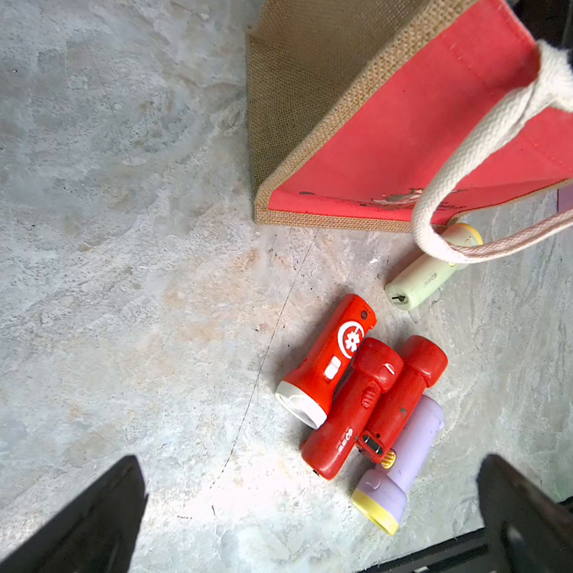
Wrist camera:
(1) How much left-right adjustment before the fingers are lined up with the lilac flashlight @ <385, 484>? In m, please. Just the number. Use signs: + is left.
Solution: -0.070
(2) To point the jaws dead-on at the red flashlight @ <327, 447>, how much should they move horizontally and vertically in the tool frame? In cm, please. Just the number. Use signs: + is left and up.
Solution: -1.6, -17.3
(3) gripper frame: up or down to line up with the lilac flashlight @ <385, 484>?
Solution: down
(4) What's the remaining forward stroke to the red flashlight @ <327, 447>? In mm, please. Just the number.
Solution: 138
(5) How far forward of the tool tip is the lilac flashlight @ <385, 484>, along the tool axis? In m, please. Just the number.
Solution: 0.135
